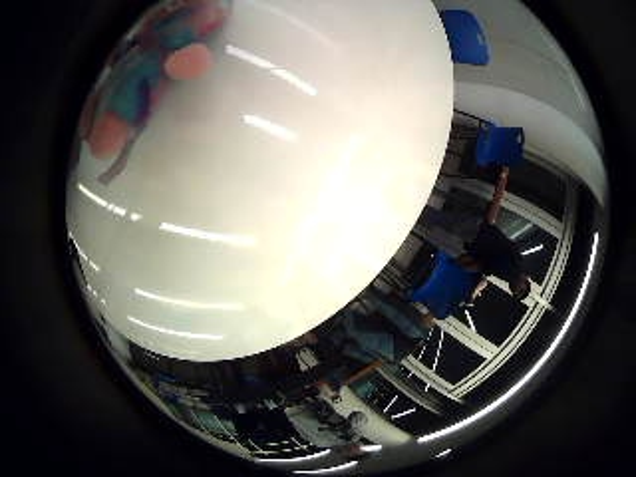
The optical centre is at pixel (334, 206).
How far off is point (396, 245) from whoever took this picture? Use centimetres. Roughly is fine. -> 34 centimetres.
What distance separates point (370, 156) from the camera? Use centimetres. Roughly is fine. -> 18 centimetres.
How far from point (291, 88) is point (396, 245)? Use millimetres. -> 360 millimetres.
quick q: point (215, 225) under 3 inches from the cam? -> No.
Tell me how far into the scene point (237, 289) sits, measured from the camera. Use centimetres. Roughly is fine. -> 14 centimetres.
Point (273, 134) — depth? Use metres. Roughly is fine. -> 0.11 metres.
